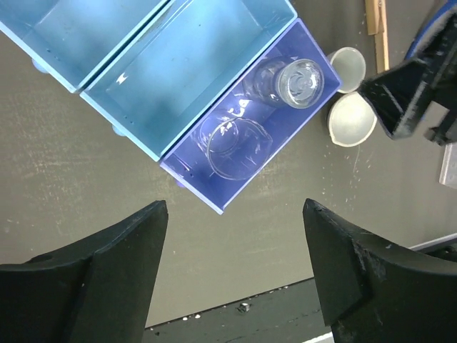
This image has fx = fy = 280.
(1) Looking at the image, how far left or right of the fingertips is the blue plastic sorting box @ (198, 44)?
Solution: Left 1.4 in.
(2) Estimate depth: the blue plastic sorting box @ (198, 44).
Solution: 10.9 in.
